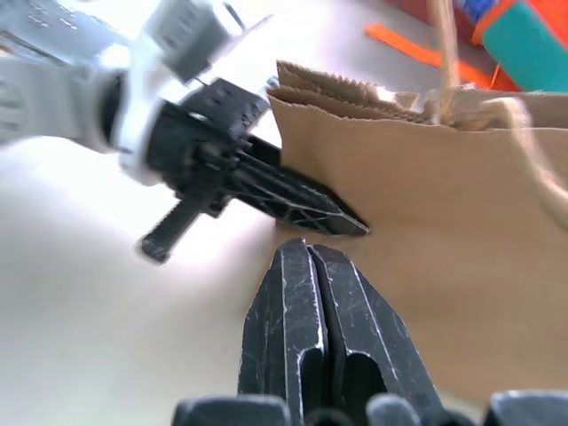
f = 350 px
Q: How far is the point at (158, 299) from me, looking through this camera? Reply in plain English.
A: 20.3 cm or so.
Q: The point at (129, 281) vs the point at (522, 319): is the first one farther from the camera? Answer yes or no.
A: yes
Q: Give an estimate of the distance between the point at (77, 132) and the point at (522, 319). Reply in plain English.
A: Roughly 22.6 cm.
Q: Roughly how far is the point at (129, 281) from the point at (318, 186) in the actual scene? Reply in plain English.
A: It comes to 12.7 cm.
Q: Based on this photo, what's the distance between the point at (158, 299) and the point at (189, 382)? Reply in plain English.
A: approx 5.0 cm
